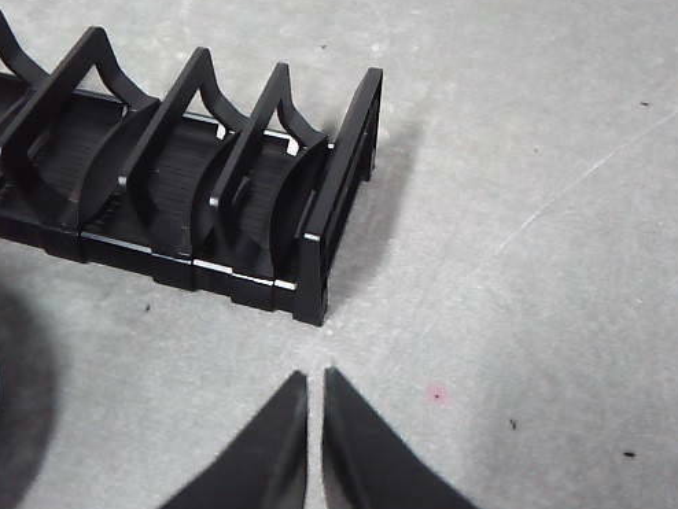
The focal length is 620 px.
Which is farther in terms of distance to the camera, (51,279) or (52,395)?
(51,279)

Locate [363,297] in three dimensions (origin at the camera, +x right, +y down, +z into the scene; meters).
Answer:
(0.013, 0.024, 0.343)

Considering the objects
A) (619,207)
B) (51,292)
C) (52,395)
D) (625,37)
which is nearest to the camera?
(52,395)

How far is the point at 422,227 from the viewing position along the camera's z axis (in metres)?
0.371

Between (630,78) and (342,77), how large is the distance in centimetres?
20.3

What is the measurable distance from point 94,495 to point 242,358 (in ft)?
0.302

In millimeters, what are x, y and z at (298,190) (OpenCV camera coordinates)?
(-24, -38, 362)

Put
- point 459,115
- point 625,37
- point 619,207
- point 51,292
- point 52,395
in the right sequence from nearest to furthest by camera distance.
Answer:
point 52,395 < point 51,292 < point 619,207 < point 459,115 < point 625,37

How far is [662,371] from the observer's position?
1.059 ft

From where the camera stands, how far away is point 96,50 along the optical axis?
0.348 metres

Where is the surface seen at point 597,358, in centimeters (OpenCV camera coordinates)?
(13.2, 5.3, 32.6)

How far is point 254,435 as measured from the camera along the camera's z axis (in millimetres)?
93

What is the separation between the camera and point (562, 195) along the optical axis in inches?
15.19

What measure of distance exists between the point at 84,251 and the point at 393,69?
24.9 centimetres

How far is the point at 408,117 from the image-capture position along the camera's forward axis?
42.2 centimetres

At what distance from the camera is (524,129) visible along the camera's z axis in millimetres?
417

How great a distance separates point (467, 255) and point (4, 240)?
27.0cm

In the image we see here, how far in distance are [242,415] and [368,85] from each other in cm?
18.0

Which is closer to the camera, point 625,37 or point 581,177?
point 581,177

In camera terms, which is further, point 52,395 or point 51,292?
point 51,292

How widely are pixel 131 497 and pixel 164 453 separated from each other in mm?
23

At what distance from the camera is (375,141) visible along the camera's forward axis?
1.224 ft

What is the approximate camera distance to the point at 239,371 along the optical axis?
31.7 cm
